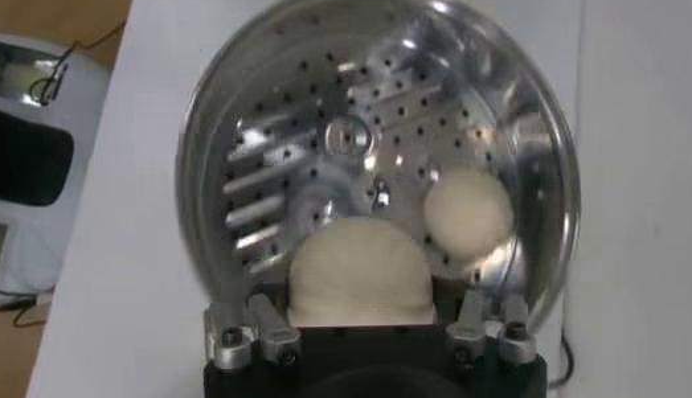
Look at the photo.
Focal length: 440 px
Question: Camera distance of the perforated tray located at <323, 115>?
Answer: 38.1 cm.

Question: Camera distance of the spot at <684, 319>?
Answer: 58.9 cm.

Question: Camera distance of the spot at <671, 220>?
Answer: 60.9 cm.

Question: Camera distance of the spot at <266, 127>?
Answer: 37.0 cm.

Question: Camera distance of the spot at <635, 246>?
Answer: 59.2 cm.

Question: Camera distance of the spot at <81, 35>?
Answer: 121.2 cm.

